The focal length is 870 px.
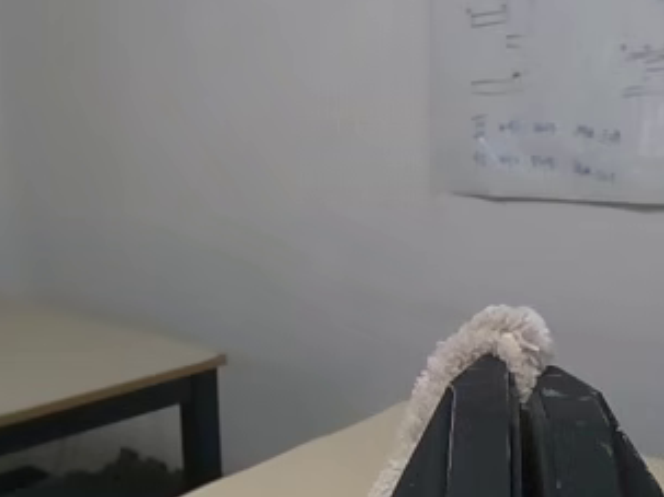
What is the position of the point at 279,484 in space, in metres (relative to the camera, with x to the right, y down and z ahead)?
(-0.059, 0.268, 0.969)

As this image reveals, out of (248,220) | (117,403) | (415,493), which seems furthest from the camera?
(248,220)

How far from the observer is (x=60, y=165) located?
2.37 m

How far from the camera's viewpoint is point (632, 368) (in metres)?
1.36

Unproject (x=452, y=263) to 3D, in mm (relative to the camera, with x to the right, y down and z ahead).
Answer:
(226, 30, 1591)

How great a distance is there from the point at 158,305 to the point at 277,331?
1.302 feet

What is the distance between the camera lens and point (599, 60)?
53.09 inches

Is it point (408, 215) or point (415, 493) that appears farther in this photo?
point (408, 215)

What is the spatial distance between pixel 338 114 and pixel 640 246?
0.67 m

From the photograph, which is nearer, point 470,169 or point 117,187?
point 470,169

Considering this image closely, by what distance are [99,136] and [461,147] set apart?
1064 millimetres

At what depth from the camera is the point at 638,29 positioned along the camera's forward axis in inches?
51.15

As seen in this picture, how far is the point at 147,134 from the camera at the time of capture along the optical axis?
6.935 ft

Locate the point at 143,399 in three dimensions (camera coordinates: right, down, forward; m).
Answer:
(-0.300, 0.245, 1.407)

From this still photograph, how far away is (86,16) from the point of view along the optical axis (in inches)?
87.16

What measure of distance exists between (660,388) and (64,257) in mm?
1658

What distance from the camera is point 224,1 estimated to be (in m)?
1.90

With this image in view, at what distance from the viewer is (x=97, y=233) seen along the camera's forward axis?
2.29 metres

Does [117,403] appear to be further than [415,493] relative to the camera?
Yes

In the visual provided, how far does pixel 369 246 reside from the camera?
1.72 metres

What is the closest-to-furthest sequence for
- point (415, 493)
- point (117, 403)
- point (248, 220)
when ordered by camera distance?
point (415, 493), point (117, 403), point (248, 220)

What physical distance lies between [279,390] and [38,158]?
1000mm

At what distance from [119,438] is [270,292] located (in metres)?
0.89
